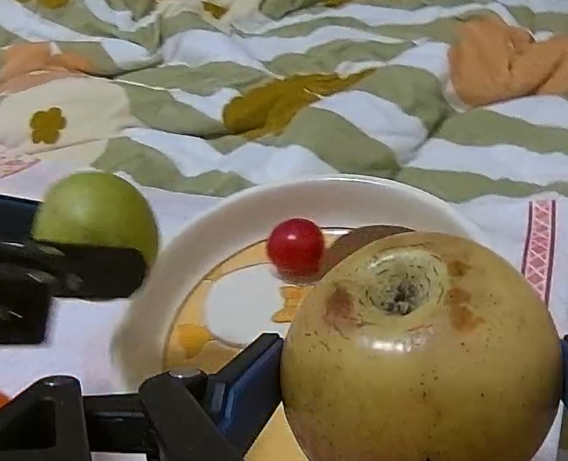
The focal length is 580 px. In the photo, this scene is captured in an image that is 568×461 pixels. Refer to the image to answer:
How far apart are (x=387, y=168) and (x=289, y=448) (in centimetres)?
47.5

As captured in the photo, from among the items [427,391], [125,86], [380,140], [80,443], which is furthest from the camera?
[125,86]

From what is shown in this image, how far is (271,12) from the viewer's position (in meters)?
1.069

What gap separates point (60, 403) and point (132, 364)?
205mm

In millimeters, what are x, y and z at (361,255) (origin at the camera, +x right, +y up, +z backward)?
(17, -5, -129)

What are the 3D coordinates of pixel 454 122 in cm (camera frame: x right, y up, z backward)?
(22.3, 14.3, -74.4)

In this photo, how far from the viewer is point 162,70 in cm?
96.8

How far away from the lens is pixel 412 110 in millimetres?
724

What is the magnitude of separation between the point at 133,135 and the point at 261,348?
0.751 meters

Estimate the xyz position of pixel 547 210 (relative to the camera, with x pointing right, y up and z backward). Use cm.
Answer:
(16.6, 1.2, -34.6)

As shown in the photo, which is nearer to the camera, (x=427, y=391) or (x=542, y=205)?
(x=427, y=391)

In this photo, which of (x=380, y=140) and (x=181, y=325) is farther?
(x=380, y=140)

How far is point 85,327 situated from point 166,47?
2.539 ft

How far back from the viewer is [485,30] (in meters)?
0.804

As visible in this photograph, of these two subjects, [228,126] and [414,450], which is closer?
[414,450]

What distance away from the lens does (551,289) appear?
0.294m

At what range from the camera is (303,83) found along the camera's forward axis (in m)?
0.818

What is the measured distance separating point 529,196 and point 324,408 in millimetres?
550

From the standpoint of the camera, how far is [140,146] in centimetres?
81.2

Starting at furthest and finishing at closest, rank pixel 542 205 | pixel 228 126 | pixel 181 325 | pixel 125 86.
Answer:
pixel 125 86 → pixel 228 126 → pixel 542 205 → pixel 181 325

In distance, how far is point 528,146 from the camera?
0.684 meters

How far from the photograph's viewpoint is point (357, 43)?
890 mm

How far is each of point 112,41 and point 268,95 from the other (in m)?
0.414
